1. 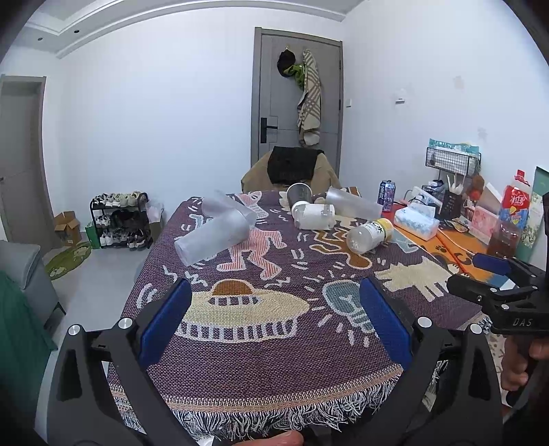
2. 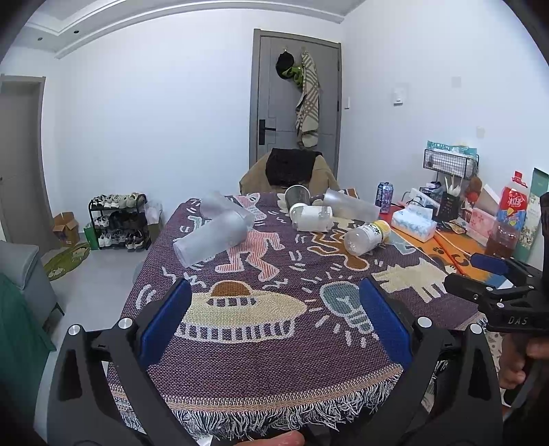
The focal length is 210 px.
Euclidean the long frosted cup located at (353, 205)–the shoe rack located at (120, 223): 2.024 meters
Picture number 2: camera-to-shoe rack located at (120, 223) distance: 1.657 meters
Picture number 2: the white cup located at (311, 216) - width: 0.069 meters
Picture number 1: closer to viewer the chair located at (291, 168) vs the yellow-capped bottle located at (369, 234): the yellow-capped bottle
